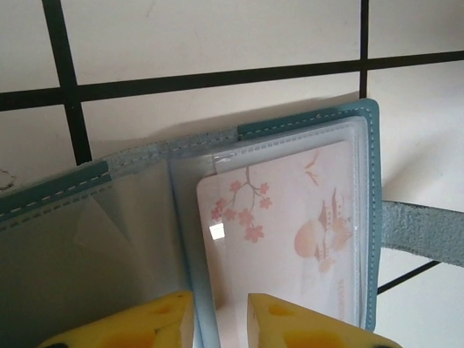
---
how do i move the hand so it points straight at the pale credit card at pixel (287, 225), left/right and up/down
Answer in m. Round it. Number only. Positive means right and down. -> (0.02, -0.01)
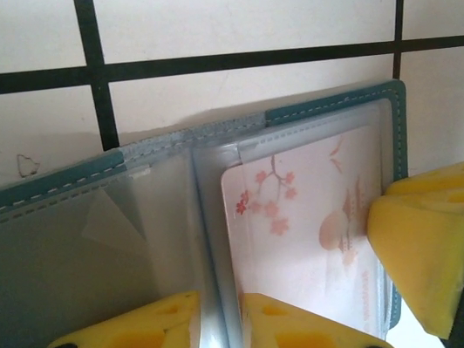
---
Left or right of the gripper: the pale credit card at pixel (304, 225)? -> right
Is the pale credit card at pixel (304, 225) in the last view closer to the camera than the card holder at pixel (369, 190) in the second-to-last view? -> yes
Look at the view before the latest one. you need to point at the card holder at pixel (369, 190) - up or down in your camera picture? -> up
